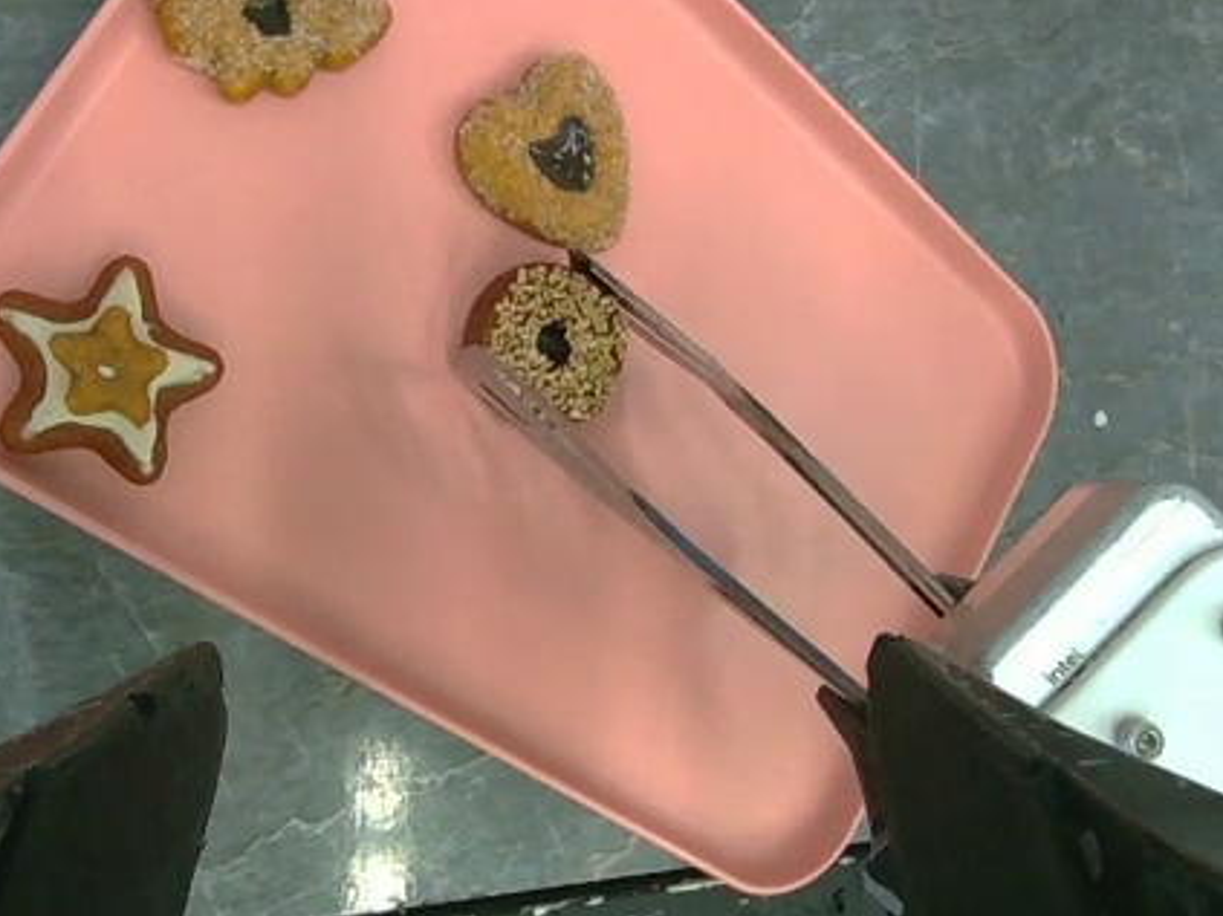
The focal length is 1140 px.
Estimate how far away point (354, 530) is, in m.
0.30
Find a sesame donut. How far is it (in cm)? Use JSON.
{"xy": [553, 342], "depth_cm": 30.3}
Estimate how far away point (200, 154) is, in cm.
27.5
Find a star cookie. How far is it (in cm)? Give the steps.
Location: (105, 371)
Endpoints: (19, 382), (220, 362)
Size in pixels = sqrt((220 - 19)^2 + (382 - 362)^2) = 202 px
Physical size ≈ 4.4 cm
Depth = focal length * physical size / size in pixels = 1140 * 4.4 / 202 = 24.8 cm
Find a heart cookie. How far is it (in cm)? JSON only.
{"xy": [547, 145], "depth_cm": 30.4}
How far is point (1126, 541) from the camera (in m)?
0.15
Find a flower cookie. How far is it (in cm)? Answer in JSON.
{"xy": [270, 15], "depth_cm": 27.1}
